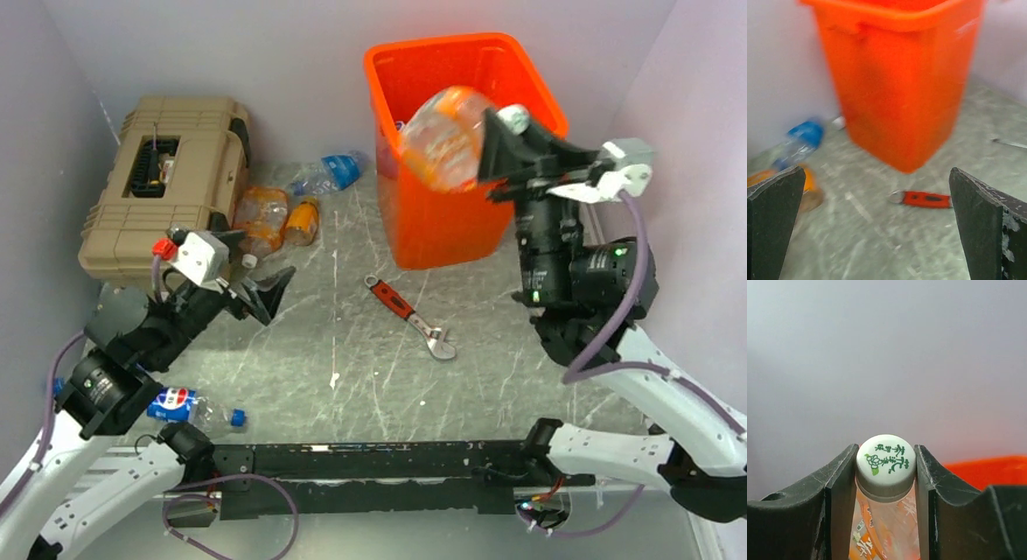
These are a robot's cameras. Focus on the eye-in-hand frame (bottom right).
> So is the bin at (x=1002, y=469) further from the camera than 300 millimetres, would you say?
Yes
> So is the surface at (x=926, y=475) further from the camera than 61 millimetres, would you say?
Yes
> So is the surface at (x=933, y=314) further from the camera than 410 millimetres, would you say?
Yes
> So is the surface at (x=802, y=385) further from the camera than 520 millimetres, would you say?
Yes
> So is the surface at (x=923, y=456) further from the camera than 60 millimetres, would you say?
Yes
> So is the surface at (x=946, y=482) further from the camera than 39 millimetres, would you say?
Yes
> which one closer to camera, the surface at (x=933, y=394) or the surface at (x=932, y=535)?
surface at (x=932, y=535)
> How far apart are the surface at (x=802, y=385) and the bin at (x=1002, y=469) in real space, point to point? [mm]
604
